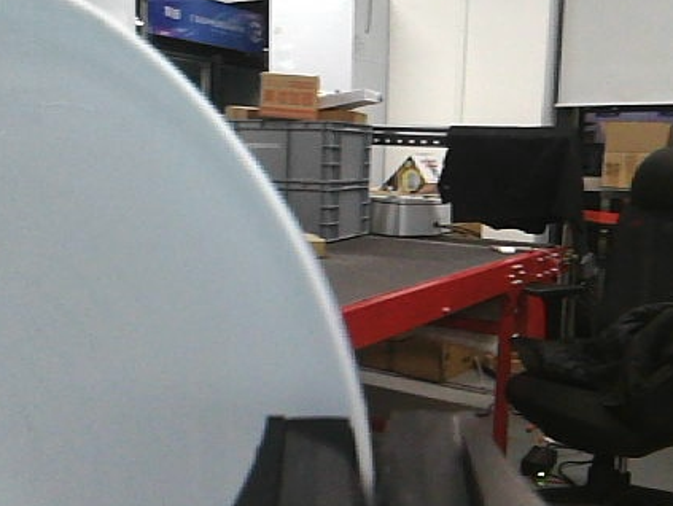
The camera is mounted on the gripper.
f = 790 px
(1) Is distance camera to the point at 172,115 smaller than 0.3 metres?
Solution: Yes
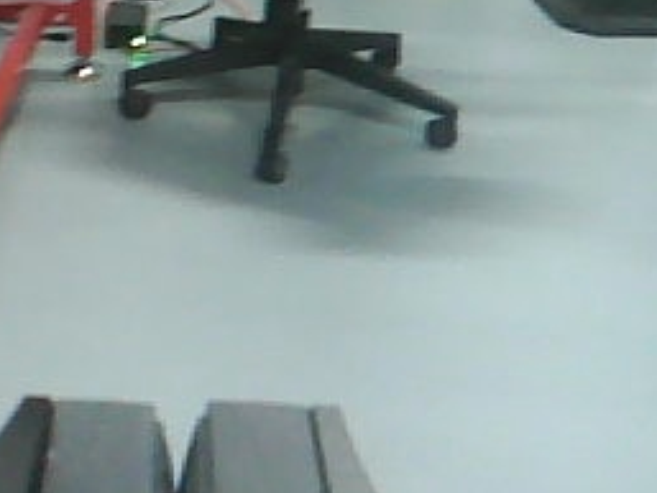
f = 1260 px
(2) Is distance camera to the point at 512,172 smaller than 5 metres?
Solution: Yes
